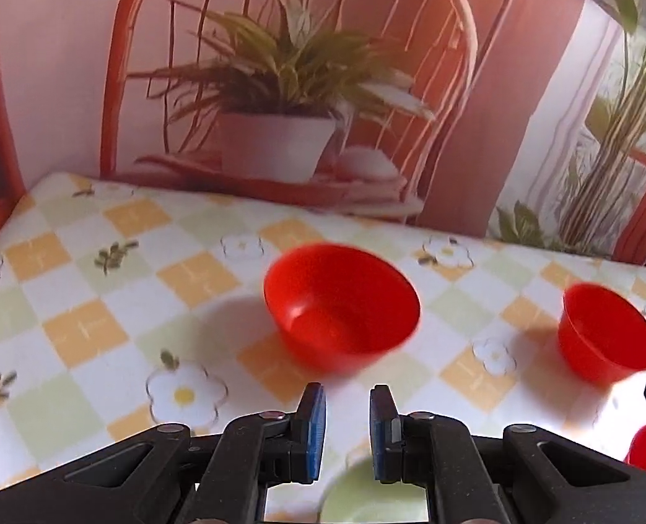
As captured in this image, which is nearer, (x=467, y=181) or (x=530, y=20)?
(x=530, y=20)

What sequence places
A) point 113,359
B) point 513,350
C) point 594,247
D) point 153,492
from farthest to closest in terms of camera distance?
point 594,247 → point 513,350 → point 113,359 → point 153,492

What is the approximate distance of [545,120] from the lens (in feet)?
1.890

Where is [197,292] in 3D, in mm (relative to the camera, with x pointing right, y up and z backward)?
(-108, -26, -388)

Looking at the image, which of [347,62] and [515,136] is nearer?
[347,62]

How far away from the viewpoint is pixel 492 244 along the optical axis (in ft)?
1.790

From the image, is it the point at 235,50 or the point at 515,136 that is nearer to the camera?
the point at 235,50

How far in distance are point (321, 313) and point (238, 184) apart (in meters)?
0.257

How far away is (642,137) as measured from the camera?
59.8 cm

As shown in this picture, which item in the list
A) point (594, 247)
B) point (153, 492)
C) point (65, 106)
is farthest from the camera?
point (594, 247)

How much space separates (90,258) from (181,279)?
0.093 meters

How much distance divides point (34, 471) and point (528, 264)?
0.540 metres

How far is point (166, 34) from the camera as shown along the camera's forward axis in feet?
1.375

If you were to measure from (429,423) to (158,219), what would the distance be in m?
0.412

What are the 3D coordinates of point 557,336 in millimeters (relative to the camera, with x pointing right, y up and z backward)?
(242, -75, -431)

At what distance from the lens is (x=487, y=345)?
0.404 meters

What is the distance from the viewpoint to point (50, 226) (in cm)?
41.5

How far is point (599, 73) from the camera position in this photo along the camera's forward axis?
0.527m

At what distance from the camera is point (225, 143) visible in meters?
0.545

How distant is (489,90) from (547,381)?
363mm

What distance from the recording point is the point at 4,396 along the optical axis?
26.8 cm

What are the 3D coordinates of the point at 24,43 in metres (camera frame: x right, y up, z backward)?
(-0.316, 0.234, -0.374)

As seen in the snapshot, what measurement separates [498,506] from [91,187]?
1.748 feet
